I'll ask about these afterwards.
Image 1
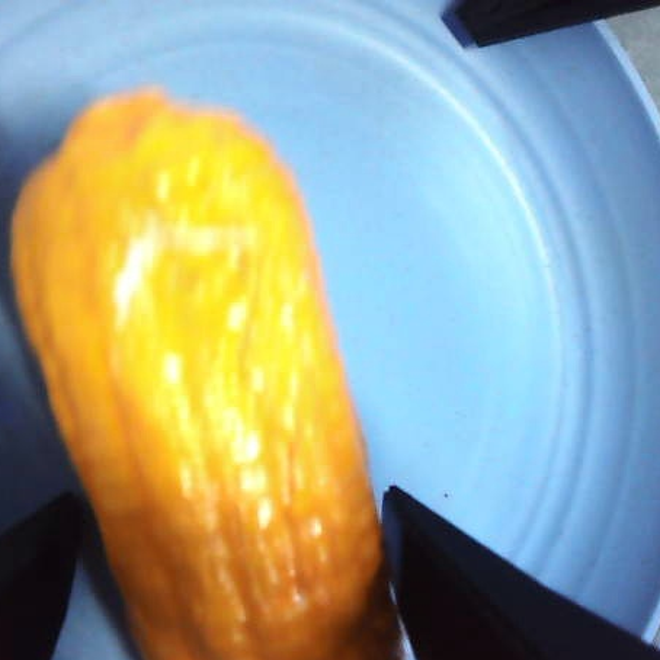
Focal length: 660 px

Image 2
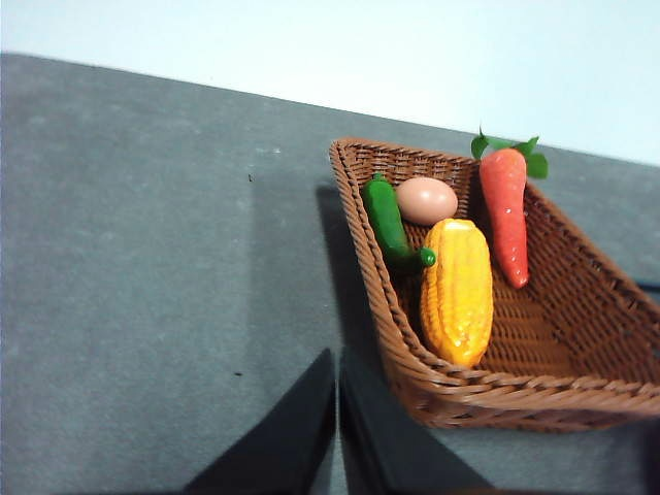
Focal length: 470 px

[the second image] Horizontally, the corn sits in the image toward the right.
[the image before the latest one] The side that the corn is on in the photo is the left.
